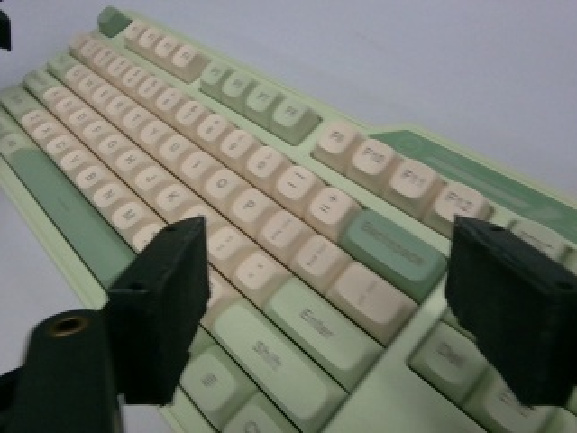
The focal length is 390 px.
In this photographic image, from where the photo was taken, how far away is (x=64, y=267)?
0.17 meters

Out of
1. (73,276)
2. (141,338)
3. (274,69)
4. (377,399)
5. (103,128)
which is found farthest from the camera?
(274,69)

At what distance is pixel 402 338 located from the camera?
12.8 centimetres

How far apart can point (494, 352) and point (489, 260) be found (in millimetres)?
19

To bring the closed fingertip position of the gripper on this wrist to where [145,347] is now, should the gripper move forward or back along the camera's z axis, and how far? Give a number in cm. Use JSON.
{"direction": "back", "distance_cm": 4.5}

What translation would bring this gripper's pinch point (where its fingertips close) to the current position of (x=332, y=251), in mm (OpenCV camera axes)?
(6, 6, 32)

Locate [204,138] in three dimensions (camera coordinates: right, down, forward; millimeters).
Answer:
(-40, -38, 189)

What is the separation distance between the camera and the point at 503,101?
20.9 centimetres

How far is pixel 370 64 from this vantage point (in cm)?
24.8

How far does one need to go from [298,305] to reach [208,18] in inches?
10.83

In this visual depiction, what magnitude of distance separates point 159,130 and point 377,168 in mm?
115

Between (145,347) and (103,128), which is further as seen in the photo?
(103,128)

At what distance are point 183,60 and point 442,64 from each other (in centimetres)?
15.4

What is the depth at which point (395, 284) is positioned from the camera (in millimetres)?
135

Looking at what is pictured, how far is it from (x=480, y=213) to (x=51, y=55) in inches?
14.28

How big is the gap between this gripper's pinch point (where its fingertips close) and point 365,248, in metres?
0.03

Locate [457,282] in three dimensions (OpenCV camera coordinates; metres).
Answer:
(0.040, 0.016, 0.092)

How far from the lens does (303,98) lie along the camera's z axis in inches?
7.59

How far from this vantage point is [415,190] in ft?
0.47

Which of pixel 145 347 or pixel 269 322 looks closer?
pixel 145 347

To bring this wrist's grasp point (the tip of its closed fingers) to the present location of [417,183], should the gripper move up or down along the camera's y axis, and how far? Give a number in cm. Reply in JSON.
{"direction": "up", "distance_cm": 1.9}

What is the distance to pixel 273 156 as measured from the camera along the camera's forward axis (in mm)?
171

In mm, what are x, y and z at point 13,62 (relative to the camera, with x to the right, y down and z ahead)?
(-238, -134, 341)

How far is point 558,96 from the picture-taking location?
0.20m

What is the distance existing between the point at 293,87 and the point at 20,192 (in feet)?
0.55

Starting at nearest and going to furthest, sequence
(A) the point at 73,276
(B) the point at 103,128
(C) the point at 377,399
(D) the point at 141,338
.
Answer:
1. (D) the point at 141,338
2. (C) the point at 377,399
3. (A) the point at 73,276
4. (B) the point at 103,128
